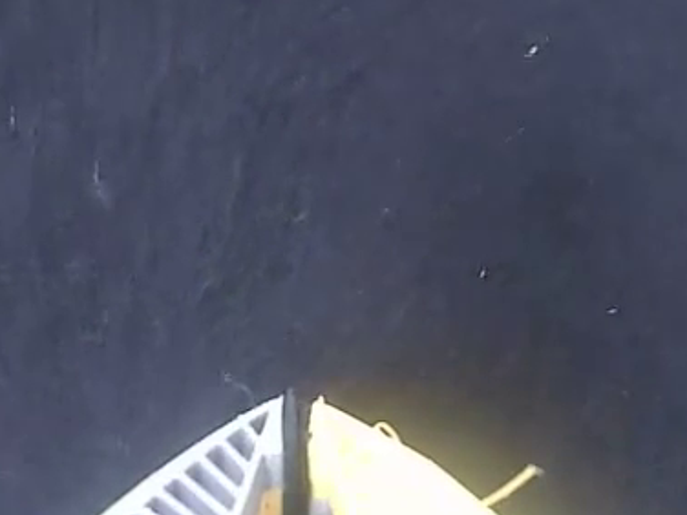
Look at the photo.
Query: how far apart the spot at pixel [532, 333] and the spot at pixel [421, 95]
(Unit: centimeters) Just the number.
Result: 6.1
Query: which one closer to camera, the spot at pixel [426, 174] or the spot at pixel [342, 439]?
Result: spot at pixel [342, 439]
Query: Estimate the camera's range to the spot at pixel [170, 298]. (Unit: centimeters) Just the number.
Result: 16.7
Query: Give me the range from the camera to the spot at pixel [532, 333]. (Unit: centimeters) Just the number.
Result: 18.4
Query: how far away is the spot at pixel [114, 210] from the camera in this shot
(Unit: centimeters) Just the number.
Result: 16.9
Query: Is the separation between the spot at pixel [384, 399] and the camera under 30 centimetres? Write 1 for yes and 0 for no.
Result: 1
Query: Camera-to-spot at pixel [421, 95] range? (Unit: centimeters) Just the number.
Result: 19.5
